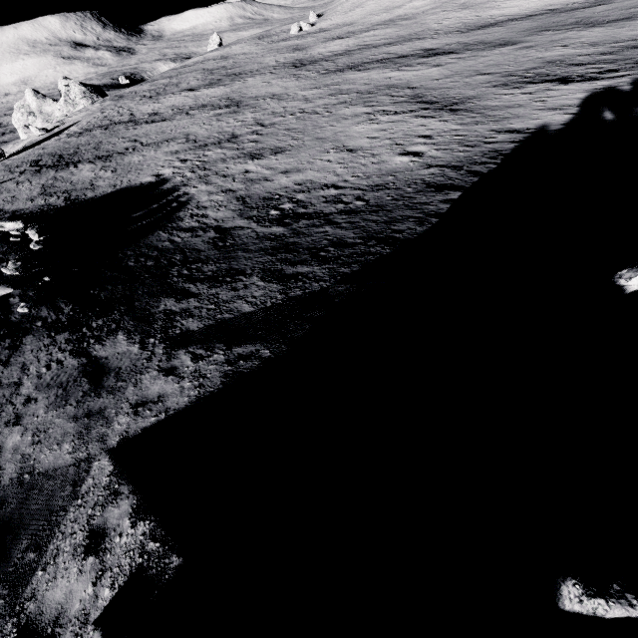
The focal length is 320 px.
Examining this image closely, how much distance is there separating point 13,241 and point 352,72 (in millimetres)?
42999

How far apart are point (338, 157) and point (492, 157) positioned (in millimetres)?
9511

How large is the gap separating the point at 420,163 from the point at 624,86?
15856 millimetres

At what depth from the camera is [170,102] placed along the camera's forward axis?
168 ft

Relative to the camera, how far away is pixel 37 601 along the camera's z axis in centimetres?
438

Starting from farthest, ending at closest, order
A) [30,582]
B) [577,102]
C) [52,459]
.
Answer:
[577,102] → [52,459] → [30,582]

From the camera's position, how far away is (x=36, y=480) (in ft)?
22.1

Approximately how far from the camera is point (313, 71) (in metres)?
47.9

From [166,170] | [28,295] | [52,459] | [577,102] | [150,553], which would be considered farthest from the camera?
[166,170]

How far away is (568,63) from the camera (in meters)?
27.4

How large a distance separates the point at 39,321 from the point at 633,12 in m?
64.2

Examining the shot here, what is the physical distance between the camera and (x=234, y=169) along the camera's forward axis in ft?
77.0

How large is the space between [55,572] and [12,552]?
4.99 feet

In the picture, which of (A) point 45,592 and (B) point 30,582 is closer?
(A) point 45,592

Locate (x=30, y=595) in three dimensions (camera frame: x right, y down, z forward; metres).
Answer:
(-4.13, 3.96, 4.56)

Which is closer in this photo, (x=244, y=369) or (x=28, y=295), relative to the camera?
(x=244, y=369)

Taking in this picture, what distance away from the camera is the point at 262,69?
5953 centimetres

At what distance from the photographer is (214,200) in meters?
19.9

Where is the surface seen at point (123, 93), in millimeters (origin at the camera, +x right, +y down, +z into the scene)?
(-43291, -49901, 70500)

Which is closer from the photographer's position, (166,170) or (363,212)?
(363,212)

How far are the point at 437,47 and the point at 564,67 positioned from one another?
23674 mm

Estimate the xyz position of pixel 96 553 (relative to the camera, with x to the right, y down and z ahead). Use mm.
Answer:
(-3113, 3280, 4457)

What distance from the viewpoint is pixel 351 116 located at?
27875mm
